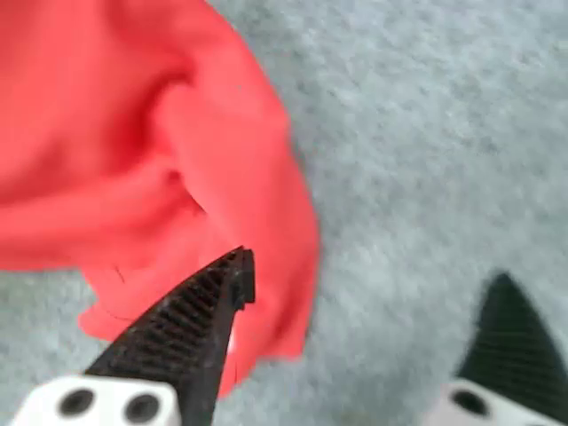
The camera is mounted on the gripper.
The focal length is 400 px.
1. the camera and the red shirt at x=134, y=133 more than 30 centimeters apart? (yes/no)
no
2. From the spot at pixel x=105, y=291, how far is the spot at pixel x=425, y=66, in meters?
0.198 meters
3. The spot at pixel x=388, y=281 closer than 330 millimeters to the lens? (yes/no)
yes
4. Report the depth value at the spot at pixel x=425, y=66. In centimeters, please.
19.6 centimeters
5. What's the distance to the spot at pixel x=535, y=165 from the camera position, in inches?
8.4 inches
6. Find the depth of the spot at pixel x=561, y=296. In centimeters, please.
23.5 centimeters
